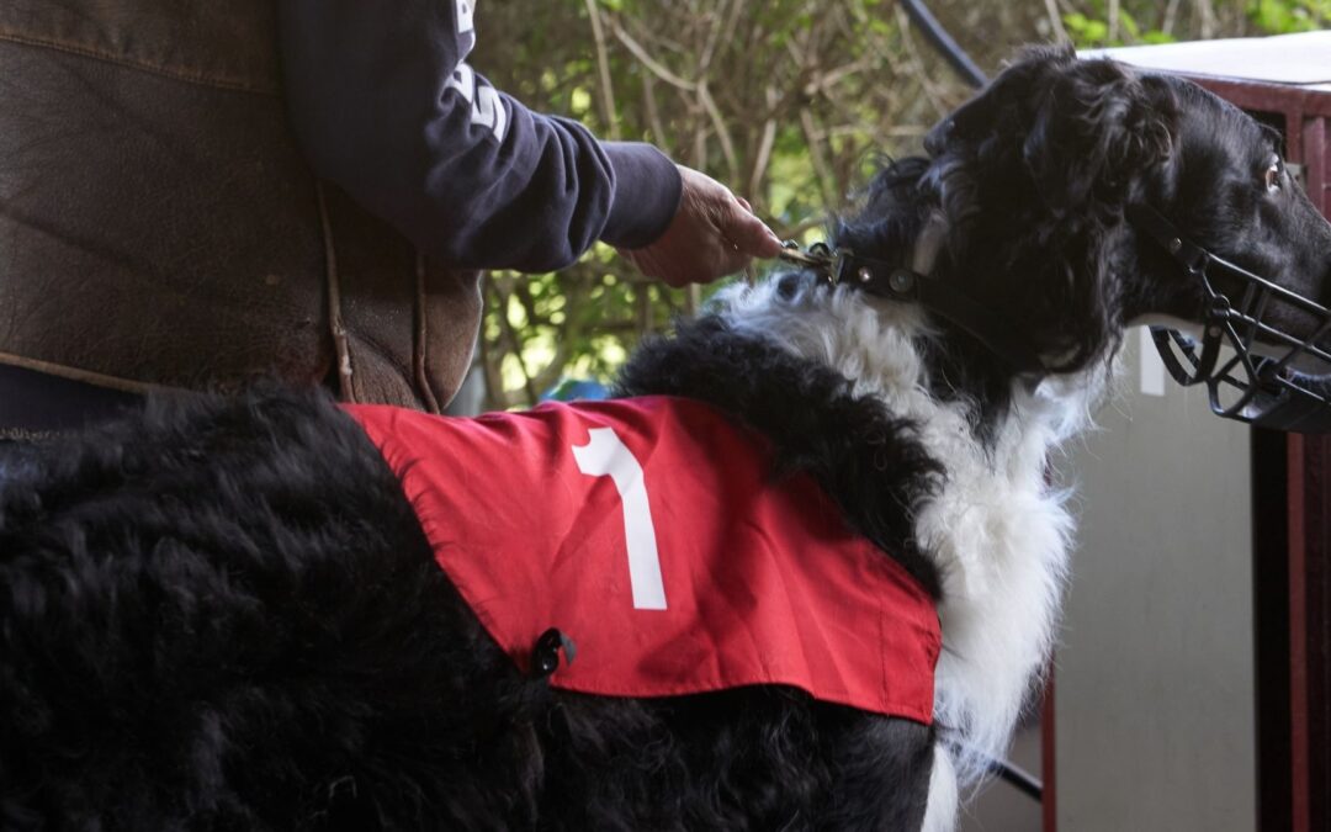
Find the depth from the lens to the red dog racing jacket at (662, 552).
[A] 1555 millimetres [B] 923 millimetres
A

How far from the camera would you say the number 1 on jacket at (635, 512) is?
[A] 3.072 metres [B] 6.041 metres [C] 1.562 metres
C

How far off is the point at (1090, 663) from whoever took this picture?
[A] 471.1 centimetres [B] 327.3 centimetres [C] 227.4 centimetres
C

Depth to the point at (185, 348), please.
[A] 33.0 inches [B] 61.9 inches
B

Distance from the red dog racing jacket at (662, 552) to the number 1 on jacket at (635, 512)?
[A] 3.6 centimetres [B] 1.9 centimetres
A

